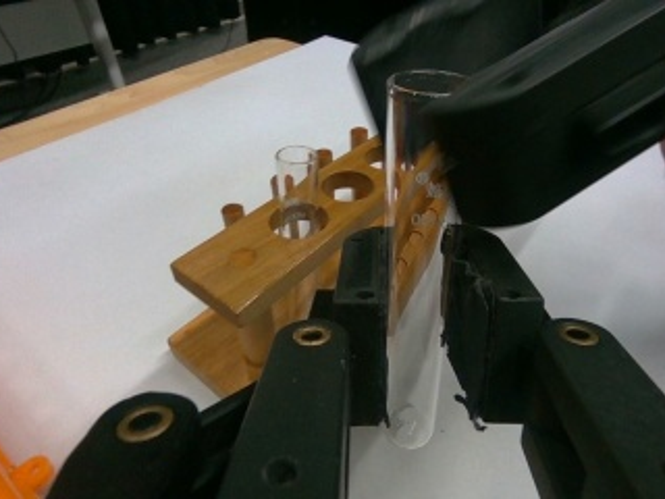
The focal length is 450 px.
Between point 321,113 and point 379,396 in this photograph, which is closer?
point 379,396

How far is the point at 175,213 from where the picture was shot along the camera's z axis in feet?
1.04

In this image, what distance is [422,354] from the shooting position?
3.56 inches

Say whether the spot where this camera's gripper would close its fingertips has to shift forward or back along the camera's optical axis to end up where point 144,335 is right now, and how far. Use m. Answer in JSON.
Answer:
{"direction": "forward", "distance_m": 0.132}

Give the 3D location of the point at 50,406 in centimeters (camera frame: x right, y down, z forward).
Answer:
(-12.7, 7.1, 21.6)

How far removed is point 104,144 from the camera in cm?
38.7

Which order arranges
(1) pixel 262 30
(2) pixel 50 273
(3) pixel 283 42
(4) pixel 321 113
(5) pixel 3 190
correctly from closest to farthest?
(2) pixel 50 273 → (5) pixel 3 190 → (4) pixel 321 113 → (3) pixel 283 42 → (1) pixel 262 30

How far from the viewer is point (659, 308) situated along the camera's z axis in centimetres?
24.6

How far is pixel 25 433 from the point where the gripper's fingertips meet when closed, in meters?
0.19

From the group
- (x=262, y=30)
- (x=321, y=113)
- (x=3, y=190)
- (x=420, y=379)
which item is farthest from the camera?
(x=262, y=30)

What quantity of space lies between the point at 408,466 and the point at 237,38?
2524mm

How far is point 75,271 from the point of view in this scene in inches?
11.00

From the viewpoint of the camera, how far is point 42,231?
30.6cm

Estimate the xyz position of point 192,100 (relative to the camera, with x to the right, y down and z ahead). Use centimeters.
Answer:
(-13.2, -14.2, 44.5)

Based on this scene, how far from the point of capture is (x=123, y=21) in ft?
6.82

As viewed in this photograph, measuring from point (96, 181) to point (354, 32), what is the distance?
1051 millimetres

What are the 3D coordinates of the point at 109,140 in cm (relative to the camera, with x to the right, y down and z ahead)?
(-18.4, -9.1, 39.3)

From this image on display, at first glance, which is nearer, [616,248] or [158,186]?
[616,248]

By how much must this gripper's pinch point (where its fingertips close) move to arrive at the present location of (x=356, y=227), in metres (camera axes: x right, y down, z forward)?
(-0.011, -0.016, 0.068)

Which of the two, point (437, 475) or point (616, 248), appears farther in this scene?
point (616, 248)

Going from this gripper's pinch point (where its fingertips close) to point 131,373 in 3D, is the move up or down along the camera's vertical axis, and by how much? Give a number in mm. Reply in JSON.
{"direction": "down", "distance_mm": 52}

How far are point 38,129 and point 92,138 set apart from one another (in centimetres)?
9.0

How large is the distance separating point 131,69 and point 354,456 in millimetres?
2262

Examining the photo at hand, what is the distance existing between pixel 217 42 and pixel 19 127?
2.12 m

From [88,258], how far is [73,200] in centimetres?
6.7

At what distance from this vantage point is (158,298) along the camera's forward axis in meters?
0.26

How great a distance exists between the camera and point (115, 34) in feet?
6.81
